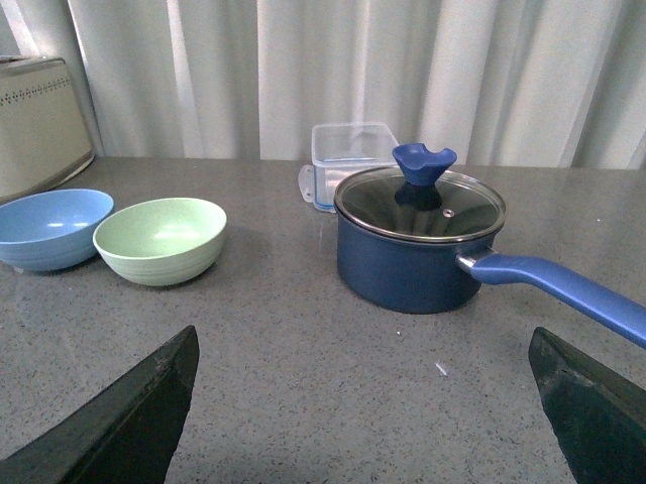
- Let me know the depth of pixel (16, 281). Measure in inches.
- 17.3 inches.
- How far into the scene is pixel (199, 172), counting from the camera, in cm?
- 72.6 centimetres.
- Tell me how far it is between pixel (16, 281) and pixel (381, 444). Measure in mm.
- 423 millimetres.
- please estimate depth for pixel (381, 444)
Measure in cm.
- 27.7 centimetres.
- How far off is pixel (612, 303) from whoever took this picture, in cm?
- 25.6 centimetres.
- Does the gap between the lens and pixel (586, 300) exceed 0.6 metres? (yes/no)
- No.
